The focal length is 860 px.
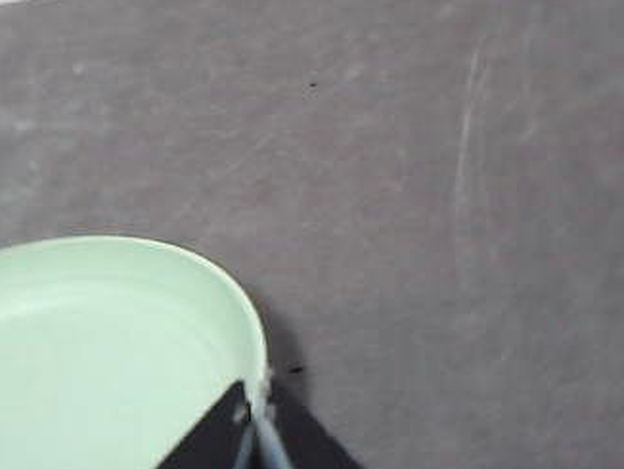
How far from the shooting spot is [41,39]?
677mm

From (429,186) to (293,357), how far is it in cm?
12.0

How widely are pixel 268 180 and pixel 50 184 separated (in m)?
0.129

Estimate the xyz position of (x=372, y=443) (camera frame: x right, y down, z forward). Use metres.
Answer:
(0.019, 0.067, 0.281)

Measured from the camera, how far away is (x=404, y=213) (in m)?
0.385

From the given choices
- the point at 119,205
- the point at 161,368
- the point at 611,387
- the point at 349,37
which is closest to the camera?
the point at 611,387

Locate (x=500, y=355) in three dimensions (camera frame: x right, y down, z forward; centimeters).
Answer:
(6.5, 4.2, 30.4)

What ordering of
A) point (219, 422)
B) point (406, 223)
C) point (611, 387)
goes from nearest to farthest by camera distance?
point (219, 422) → point (611, 387) → point (406, 223)

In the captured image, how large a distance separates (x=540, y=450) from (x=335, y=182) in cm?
18.5

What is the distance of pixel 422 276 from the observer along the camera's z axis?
34.7 centimetres

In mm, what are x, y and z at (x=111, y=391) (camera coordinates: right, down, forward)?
(-74, 58, 314)

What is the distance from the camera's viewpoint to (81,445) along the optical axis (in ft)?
0.966

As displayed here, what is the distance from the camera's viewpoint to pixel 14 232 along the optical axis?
435mm

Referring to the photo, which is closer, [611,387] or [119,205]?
[611,387]

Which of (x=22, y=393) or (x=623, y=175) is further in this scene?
(x=623, y=175)

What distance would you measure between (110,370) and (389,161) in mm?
175

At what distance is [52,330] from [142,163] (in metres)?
0.147

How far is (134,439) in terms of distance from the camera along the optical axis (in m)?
0.293

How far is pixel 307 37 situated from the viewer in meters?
0.577

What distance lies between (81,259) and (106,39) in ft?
1.091

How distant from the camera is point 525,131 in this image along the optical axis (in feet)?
1.394

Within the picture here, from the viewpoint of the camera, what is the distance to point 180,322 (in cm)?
33.2

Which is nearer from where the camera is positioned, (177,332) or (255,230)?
(177,332)
